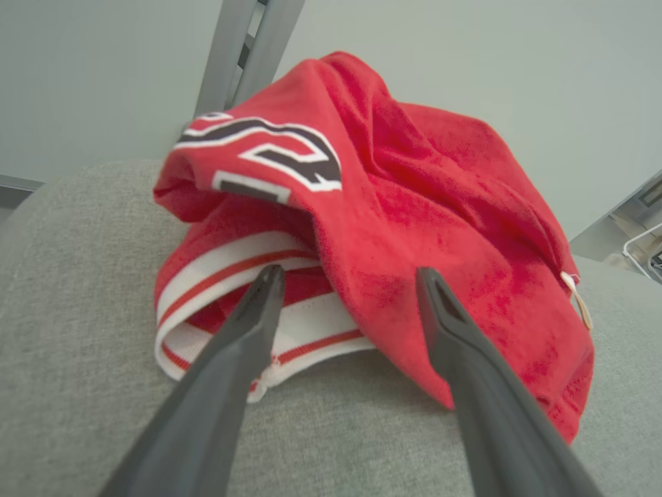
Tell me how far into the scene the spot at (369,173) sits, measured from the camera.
About 139mm.
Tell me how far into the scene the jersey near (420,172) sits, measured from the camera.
About 140mm.
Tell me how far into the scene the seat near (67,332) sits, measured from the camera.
About 122mm.
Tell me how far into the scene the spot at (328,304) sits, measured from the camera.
About 118mm.
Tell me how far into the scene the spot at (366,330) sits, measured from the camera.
About 104mm.
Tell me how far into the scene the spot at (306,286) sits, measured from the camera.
About 121mm.
